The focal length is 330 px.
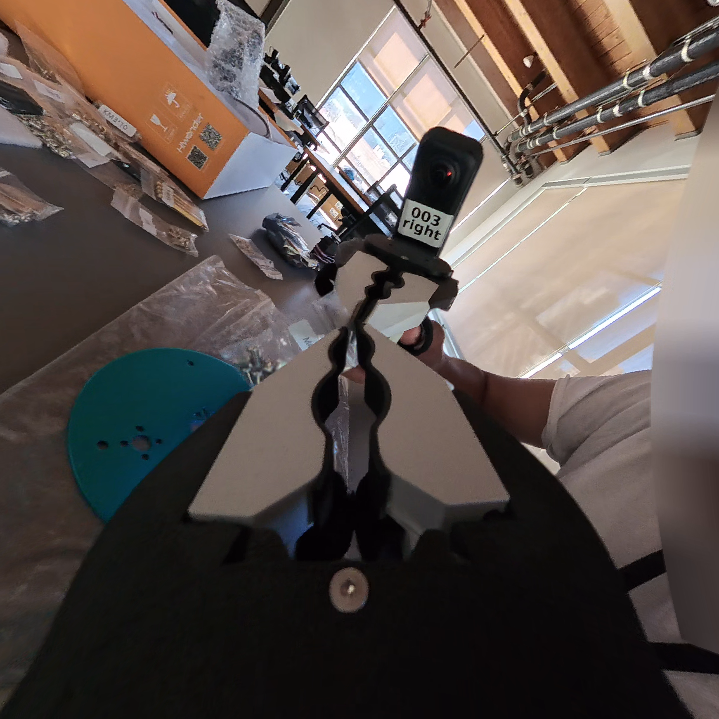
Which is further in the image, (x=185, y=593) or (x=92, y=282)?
(x=92, y=282)

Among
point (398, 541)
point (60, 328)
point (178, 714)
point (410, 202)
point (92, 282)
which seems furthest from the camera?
point (410, 202)

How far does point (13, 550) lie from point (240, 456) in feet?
0.285

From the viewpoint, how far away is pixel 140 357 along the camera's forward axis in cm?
17.3

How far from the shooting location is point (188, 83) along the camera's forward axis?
301mm

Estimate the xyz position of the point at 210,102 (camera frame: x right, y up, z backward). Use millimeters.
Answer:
(-138, 239, -307)

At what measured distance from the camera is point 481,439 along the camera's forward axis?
0.263ft

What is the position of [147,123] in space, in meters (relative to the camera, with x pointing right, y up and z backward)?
(-0.202, 0.225, -0.315)

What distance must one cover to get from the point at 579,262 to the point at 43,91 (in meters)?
3.620

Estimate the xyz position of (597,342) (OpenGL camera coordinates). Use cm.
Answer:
(165.3, 11.9, -231.4)

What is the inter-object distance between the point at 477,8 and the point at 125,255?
19.973ft

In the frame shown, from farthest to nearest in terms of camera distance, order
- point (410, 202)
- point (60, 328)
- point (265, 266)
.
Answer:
1. point (265, 266)
2. point (410, 202)
3. point (60, 328)

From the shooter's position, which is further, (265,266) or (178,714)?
(265,266)

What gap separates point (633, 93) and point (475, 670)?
4592 mm

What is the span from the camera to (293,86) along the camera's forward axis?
368.9 centimetres

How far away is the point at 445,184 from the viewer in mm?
238

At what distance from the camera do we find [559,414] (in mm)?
398

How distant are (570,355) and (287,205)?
244.0 centimetres

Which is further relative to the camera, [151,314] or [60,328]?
[151,314]

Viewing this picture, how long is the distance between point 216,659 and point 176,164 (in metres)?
0.408

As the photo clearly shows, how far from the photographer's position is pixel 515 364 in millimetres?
2760

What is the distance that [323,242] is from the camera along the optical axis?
1.772 feet

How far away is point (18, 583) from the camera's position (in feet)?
0.312
